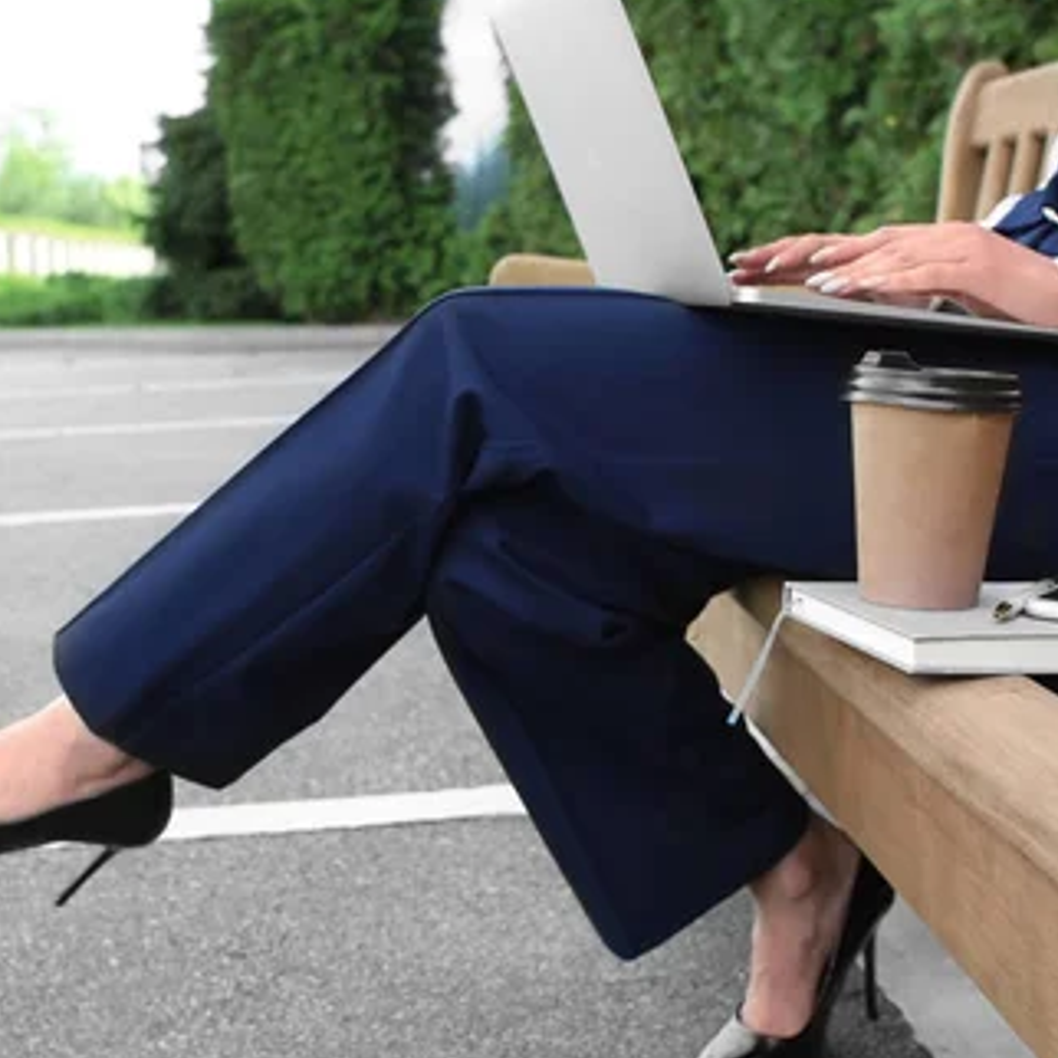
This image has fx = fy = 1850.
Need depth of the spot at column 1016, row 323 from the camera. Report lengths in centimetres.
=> 98.3 centimetres
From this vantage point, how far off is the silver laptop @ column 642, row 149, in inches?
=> 37.1 inches
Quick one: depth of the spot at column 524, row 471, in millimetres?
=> 963 millimetres
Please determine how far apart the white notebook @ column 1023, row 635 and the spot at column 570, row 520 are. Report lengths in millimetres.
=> 247 millimetres
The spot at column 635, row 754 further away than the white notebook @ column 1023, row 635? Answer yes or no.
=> yes
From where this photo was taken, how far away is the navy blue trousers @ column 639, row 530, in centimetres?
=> 98.3 centimetres
